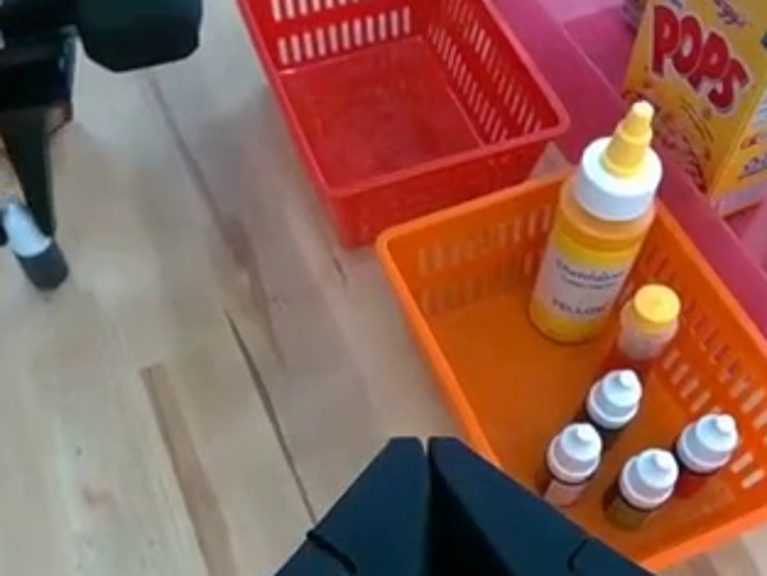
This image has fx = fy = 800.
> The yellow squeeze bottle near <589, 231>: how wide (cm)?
approximately 3.2 cm
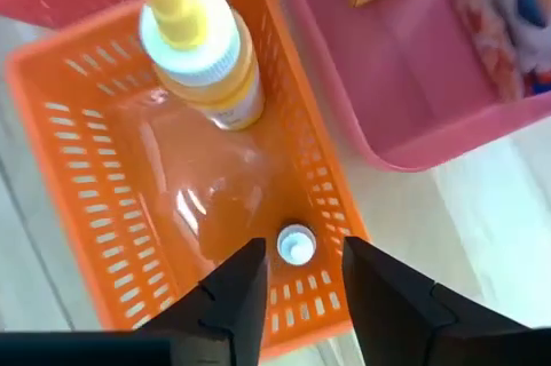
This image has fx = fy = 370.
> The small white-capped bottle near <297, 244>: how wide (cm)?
approximately 1.8 cm
